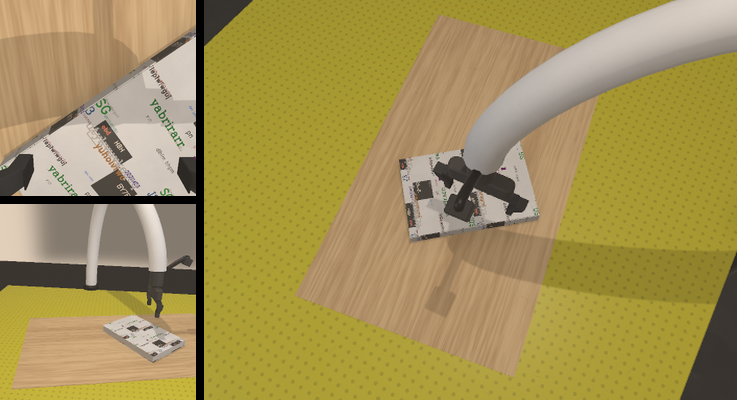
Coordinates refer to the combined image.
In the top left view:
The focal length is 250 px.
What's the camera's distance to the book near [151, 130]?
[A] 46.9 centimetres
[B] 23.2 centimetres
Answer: [B] 23.2 centimetres
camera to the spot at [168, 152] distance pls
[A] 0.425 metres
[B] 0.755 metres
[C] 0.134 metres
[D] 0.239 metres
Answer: [D] 0.239 metres
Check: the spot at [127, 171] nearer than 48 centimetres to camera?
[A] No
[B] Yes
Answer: [B] Yes
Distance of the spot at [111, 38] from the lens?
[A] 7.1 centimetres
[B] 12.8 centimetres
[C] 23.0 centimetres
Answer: [C] 23.0 centimetres
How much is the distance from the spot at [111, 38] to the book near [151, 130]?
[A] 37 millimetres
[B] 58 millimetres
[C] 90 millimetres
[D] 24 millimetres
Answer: [C] 90 millimetres
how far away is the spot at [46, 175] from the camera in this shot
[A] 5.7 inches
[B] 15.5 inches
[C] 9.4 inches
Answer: [C] 9.4 inches
